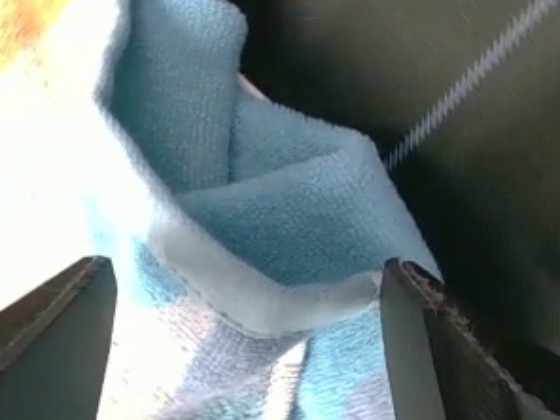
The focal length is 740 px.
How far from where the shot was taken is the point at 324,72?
0.611ft

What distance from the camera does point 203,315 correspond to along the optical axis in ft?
0.555

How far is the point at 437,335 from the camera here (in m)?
0.111

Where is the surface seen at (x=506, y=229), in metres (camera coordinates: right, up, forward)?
(0.048, -0.004, 0.161)

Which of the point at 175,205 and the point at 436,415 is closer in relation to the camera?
the point at 436,415

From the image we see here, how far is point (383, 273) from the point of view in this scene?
0.157 meters

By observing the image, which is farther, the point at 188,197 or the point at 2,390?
the point at 188,197

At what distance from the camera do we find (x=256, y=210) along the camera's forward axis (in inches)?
6.83

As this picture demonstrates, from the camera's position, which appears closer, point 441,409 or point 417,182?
point 441,409

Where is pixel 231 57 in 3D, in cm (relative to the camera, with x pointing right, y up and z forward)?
(-1.3, 3.9, 19.1)

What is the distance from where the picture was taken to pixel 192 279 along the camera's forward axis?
0.163 metres

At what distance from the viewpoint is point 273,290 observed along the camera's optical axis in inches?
6.30

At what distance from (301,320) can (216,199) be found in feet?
0.119

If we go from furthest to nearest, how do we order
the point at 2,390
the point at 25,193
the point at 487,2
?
the point at 25,193 > the point at 487,2 > the point at 2,390

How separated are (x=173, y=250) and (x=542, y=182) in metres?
0.079

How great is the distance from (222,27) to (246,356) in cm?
8.3

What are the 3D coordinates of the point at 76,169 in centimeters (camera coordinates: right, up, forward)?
(-5.2, 1.0, 18.6)

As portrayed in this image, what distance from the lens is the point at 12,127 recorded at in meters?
0.215

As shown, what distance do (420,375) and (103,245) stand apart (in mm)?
91

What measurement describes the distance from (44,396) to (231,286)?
0.204 ft

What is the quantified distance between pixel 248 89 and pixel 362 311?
6.6 centimetres

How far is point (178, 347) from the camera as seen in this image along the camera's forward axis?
177mm

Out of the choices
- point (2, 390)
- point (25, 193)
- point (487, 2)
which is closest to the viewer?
point (2, 390)
